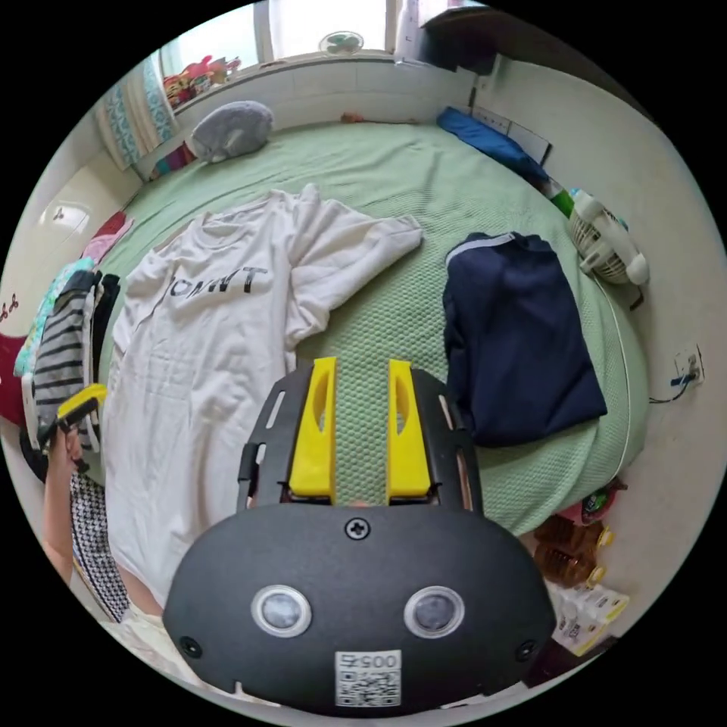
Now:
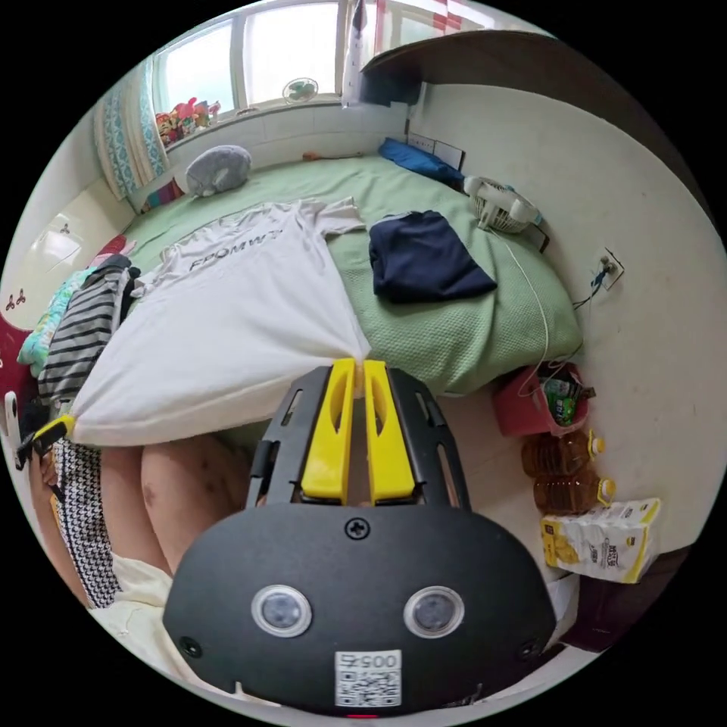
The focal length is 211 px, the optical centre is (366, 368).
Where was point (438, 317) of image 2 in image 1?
[525, 468]
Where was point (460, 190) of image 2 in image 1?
[546, 193]
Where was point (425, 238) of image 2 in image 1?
[535, 300]
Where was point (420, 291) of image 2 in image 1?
[519, 435]
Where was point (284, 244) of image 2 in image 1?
[291, 272]
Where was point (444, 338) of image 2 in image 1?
[522, 499]
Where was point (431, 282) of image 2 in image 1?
[537, 412]
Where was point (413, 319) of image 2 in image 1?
[493, 472]
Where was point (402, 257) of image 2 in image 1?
[504, 343]
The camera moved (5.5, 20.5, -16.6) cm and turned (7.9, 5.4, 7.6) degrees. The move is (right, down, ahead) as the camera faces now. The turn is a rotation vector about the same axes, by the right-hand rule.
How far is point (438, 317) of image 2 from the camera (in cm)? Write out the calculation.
Match in image 1: (525, 468)
Lens distortion: too large to triangulate
Depth: about 35.3 cm
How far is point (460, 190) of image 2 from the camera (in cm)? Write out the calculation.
Match in image 1: (546, 193)
Lens distortion: too large to triangulate
Depth: about 75.1 cm
